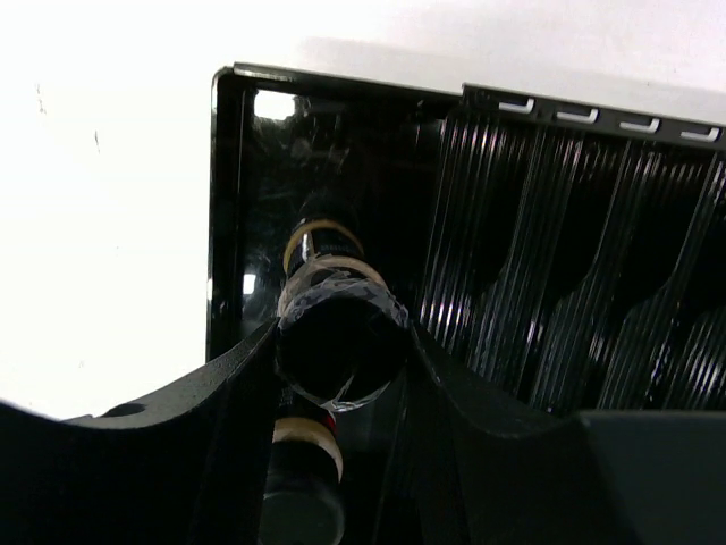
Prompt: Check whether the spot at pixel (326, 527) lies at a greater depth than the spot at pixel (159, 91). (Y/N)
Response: N.

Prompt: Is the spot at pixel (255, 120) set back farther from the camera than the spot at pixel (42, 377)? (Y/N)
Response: N.

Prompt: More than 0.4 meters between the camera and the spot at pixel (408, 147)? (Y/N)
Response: N.

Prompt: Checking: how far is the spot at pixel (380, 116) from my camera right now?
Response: About 0.203 meters.

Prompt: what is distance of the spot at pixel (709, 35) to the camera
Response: About 0.211 meters.

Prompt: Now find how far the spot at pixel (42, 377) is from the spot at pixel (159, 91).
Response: About 0.166 meters.

